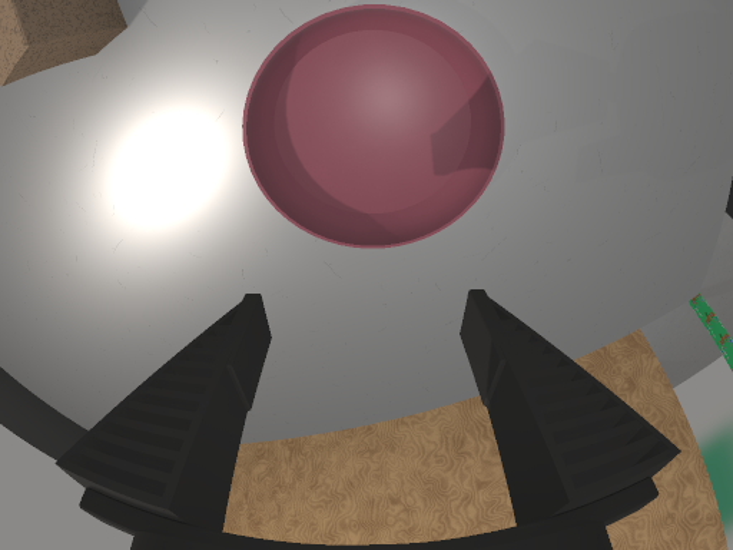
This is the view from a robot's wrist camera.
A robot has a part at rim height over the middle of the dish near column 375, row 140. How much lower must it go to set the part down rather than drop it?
18 millimeters
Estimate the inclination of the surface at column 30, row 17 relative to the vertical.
0 degrees
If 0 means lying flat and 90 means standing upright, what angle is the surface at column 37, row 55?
90 degrees
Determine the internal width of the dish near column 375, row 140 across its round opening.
109 millimeters
